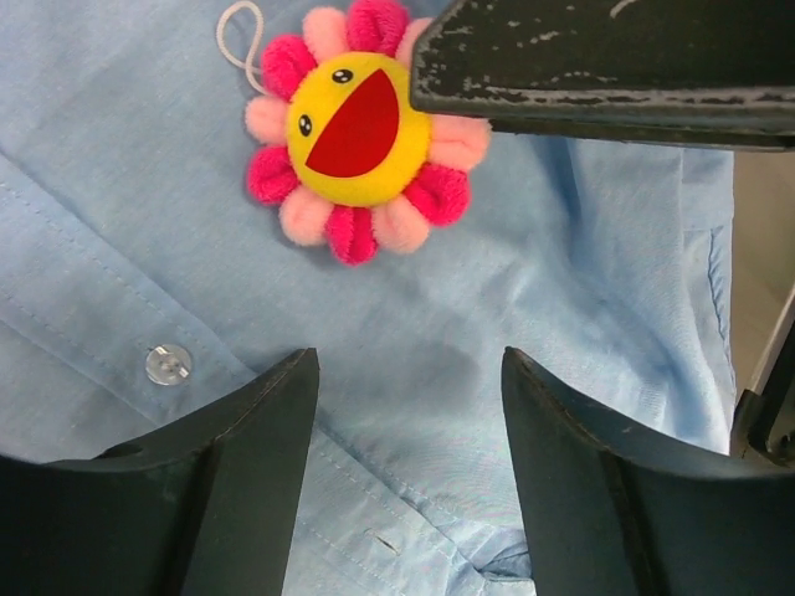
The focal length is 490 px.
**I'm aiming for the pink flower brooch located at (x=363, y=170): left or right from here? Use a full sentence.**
Relative to the end effector, the pink flower brooch located at (x=363, y=170) falls on the left.

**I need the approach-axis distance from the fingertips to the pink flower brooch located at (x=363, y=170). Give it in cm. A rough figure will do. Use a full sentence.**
Along the gripper's pointing direction, the pink flower brooch located at (x=363, y=170) lies ahead of the fingertips by 3cm.

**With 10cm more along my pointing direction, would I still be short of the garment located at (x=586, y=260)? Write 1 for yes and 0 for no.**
0

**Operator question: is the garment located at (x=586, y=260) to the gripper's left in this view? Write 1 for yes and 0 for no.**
0

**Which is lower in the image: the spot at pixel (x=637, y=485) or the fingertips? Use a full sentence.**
The spot at pixel (x=637, y=485) is lower in the image.

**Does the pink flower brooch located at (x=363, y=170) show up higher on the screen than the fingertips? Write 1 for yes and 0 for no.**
1.

